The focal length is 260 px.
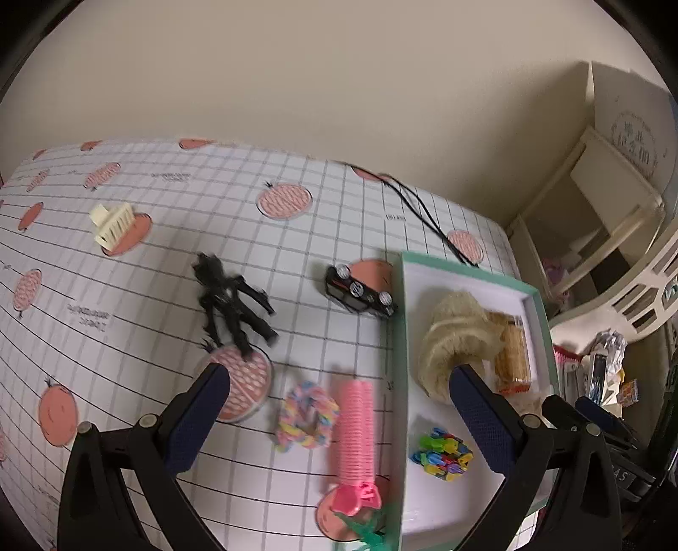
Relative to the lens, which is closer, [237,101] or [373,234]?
[373,234]

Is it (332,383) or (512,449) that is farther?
(332,383)

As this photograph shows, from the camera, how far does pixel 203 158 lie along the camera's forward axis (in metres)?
0.309

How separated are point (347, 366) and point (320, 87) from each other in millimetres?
400

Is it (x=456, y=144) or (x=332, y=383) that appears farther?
(x=456, y=144)

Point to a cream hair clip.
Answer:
(112, 221)

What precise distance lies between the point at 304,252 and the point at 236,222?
85 millimetres

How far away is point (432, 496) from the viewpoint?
0.171 m

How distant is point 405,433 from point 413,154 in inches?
16.92

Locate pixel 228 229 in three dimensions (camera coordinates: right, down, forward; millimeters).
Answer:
(-119, -68, 259)

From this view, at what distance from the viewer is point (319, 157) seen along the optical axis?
36.3 cm

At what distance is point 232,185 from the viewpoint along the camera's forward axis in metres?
0.294

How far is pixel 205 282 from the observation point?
20.1cm

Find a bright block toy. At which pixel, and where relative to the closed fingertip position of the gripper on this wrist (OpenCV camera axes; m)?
(443, 454), offset (0.084, 0.094, 0.036)

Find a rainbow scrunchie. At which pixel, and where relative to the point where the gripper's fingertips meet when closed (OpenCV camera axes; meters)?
[307, 413], offset (-0.022, 0.050, 0.037)

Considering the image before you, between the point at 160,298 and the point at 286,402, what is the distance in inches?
5.99

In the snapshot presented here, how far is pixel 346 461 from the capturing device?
161mm

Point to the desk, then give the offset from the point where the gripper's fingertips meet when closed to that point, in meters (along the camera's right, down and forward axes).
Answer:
[169, 237], offset (-0.183, -0.095, 0.105)

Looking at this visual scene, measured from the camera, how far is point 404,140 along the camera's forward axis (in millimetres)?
384

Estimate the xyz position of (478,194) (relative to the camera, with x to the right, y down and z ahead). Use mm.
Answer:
(283, -198, 449)

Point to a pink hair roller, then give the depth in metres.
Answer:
(356, 428), 0.171 metres

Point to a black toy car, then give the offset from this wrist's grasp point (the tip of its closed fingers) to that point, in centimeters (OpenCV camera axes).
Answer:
(360,292), offset (1.9, -3.5, 9.5)

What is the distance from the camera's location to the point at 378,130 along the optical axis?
37.6 centimetres
